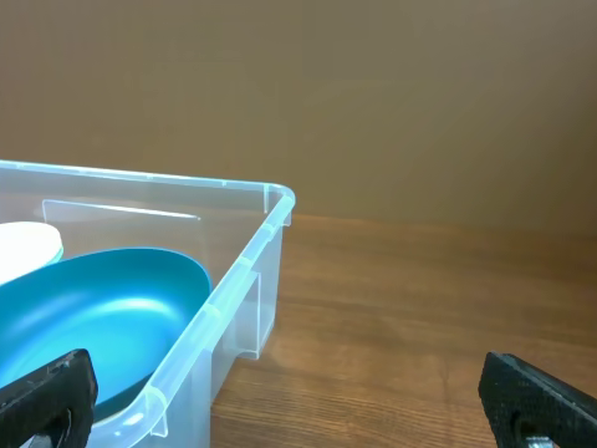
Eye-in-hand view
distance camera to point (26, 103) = 65.7 centimetres
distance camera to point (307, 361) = 36.6 centimetres
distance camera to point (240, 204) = 38.8 centimetres
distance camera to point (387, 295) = 45.8 centimetres
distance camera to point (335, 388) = 33.8 centimetres
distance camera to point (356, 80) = 55.2 centimetres
